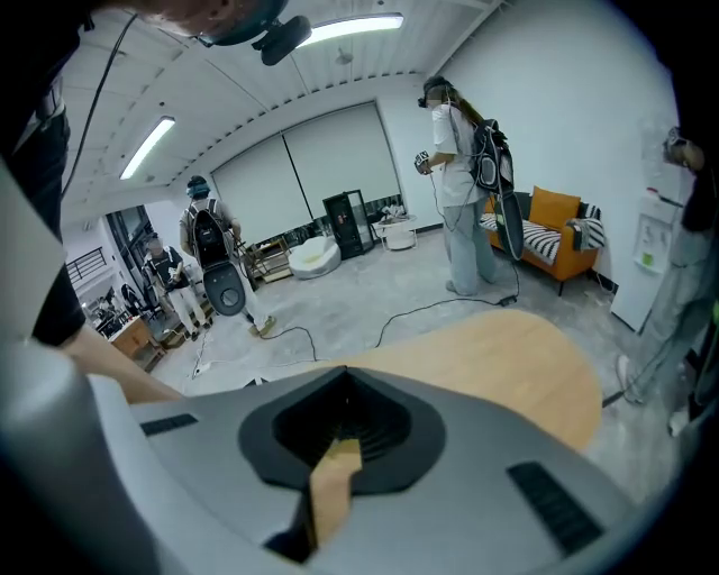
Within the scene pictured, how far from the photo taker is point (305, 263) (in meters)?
2.432

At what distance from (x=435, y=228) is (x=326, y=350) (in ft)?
9.128

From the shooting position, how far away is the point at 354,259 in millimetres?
2575

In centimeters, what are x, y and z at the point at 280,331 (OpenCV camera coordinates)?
(-69.1, 41.5, 150.8)

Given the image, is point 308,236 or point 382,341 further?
point 308,236

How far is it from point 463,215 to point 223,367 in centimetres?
226.0

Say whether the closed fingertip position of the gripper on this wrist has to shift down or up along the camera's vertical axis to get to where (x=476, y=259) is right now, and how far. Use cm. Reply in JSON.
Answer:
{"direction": "up", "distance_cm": 28.0}

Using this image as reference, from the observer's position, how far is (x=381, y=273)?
6.377ft

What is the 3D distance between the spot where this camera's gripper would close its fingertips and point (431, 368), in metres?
0.395

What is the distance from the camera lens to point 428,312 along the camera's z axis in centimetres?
118.9

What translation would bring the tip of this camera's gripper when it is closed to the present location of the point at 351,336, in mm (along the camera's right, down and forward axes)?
(-12, 302, 1114)

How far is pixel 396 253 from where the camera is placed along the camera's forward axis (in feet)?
7.670

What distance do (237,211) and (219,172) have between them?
87.8cm

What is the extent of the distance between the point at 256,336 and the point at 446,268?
2042 millimetres

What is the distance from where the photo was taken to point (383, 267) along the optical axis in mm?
2056

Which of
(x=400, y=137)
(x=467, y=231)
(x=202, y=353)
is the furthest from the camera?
(x=400, y=137)

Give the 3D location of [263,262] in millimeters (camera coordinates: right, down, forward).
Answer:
(-1657, -474, 2903)

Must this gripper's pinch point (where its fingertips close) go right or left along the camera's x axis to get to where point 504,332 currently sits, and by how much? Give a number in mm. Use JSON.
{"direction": "right", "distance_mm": 456}

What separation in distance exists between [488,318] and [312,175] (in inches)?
122.13

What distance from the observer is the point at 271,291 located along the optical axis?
2.464 meters

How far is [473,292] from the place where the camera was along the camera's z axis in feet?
3.844

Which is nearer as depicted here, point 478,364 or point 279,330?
point 478,364

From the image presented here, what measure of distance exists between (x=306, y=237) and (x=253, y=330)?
6.710 ft

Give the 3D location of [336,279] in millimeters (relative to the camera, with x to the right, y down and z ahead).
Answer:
(-220, -114, 2158)

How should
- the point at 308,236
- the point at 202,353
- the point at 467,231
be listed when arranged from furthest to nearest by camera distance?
1. the point at 308,236
2. the point at 202,353
3. the point at 467,231

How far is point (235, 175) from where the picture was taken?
242.3 centimetres

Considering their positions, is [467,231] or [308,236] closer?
[467,231]
